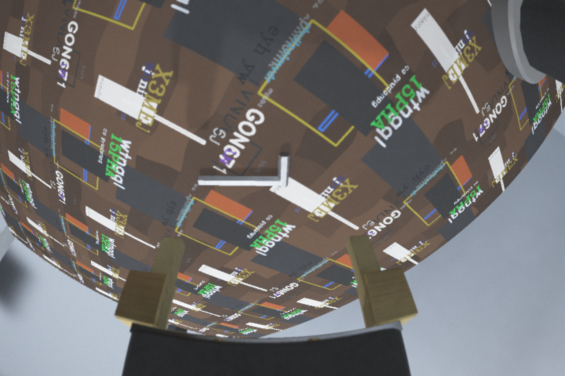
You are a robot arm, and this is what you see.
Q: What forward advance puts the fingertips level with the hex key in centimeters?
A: 4 cm
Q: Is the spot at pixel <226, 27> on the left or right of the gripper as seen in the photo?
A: left
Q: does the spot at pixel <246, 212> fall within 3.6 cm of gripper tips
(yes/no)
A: no
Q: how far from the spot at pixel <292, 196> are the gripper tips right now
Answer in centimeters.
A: 5 cm
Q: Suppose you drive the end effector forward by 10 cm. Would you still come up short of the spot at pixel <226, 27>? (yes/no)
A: no
